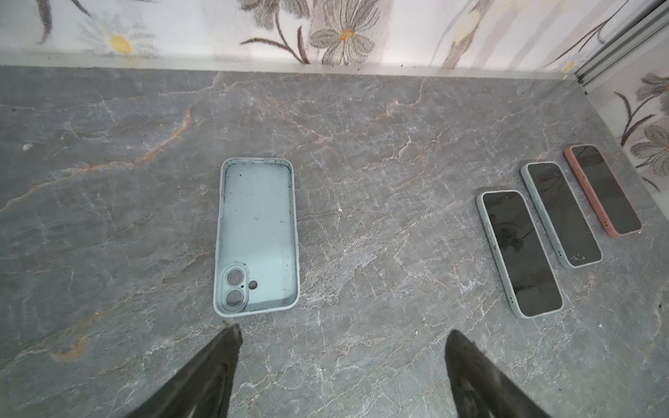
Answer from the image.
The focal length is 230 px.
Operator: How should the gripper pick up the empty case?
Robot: Grip it gently by its outer side edges.
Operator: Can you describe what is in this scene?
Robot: An empty pale blue phone case lies on a grey marbled surface, with its open side facing up. To the right are three phones with dark screens, two in pale cases and one in a reddish case. Flower-patterned panels run along the back and right side, and two dark, blurry gripper fingers show at the bottom edge.
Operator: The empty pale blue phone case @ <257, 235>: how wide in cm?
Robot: 8 centimeters
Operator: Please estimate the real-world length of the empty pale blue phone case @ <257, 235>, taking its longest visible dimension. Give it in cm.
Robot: 15 centimeters
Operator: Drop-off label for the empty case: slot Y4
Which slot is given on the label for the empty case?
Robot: The label gives slot Y4.
